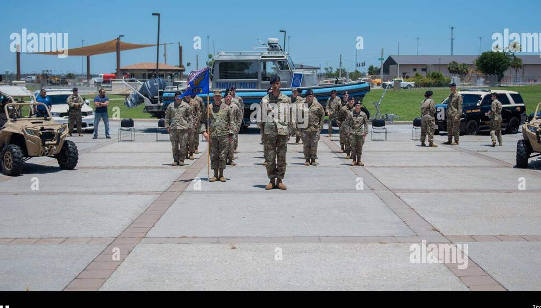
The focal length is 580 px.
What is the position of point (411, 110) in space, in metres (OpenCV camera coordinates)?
(8.52, -2.60, 34.73)

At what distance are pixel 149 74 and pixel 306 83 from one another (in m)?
18.4

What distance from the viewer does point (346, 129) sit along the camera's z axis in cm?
1500

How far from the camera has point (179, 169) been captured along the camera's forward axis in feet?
43.7

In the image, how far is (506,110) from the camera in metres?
22.2

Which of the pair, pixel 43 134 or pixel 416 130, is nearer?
pixel 43 134

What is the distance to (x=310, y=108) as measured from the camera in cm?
1412

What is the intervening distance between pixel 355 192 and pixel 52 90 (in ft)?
56.2

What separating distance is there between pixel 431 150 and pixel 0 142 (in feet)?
37.5

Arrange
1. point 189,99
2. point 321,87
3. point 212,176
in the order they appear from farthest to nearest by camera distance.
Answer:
point 321,87 > point 189,99 > point 212,176

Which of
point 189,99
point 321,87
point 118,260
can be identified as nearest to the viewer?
point 118,260

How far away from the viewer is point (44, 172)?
1275 cm

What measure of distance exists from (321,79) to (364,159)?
12.9 metres

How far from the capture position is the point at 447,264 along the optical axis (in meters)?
6.12

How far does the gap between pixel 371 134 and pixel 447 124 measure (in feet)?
12.9

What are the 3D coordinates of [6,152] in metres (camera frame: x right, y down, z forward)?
(-5.52, -0.02, 12.24)

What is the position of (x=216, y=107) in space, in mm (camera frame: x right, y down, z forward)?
(-1086, -931, 11591)

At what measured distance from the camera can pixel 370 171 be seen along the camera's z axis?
12896mm

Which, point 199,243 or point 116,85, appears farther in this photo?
point 116,85

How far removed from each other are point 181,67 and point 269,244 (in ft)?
175

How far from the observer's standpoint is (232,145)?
14218 mm

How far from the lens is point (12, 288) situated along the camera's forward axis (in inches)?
215

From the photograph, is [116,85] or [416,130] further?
[116,85]
